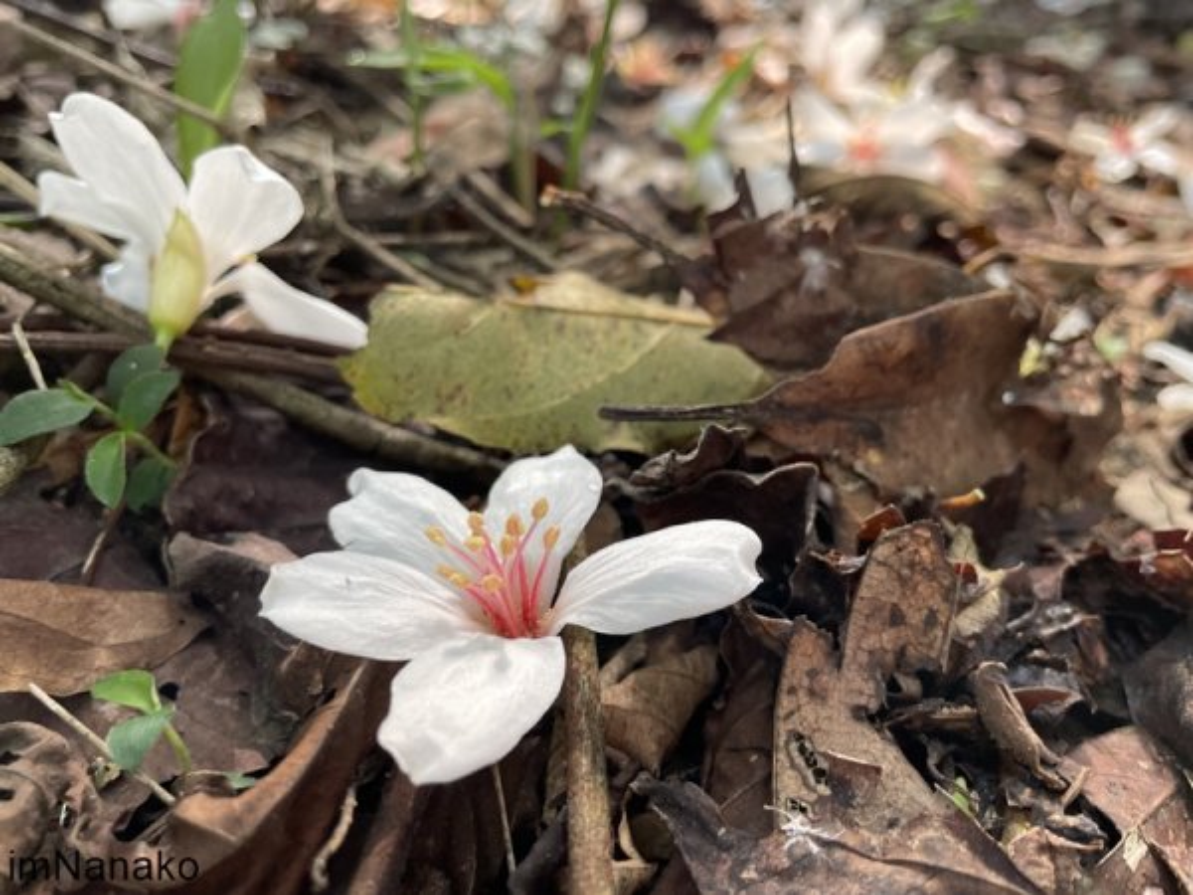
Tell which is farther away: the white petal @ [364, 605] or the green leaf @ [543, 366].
green leaf
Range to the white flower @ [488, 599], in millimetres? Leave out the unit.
152
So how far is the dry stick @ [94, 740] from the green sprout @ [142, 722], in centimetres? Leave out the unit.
0.5
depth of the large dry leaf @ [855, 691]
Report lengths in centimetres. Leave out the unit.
15.2
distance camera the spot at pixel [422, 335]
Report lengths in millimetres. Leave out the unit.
184
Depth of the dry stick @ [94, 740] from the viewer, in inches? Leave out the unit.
5.6
